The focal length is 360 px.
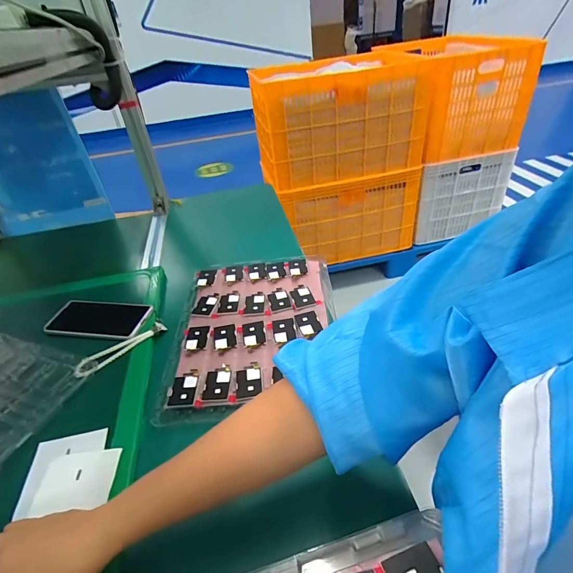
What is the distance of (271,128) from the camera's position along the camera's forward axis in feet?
4.345

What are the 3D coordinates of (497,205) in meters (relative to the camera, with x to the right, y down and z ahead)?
(1.001, -0.386, 1.708)

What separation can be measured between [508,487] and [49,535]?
0.341 m

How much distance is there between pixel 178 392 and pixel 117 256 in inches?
31.84

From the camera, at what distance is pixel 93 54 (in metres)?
0.663

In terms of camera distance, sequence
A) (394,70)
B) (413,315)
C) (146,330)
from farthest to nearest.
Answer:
1. (394,70)
2. (146,330)
3. (413,315)

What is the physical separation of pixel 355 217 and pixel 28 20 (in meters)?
1.247

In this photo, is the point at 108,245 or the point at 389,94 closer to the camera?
the point at 108,245

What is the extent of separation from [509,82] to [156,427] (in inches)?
69.19

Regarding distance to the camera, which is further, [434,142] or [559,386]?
[434,142]

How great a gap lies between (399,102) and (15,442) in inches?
59.94

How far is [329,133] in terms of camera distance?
4.515 feet

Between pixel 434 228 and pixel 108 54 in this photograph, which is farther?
pixel 434 228

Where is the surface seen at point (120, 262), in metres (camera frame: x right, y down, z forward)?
(-0.539, -0.079, 1.171)

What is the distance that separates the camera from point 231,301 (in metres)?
0.608

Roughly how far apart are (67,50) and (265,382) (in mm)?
574

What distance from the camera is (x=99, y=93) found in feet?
2.410

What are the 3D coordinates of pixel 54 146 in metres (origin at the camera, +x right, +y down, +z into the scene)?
(-0.526, -0.317, 0.817)

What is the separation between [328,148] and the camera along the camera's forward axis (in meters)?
1.408

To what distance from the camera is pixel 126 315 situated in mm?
610

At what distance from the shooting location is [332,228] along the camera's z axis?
60.79 inches

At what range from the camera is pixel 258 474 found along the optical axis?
31.4cm

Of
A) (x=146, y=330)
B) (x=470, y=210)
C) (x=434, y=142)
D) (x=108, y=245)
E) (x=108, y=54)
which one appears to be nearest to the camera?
(x=146, y=330)
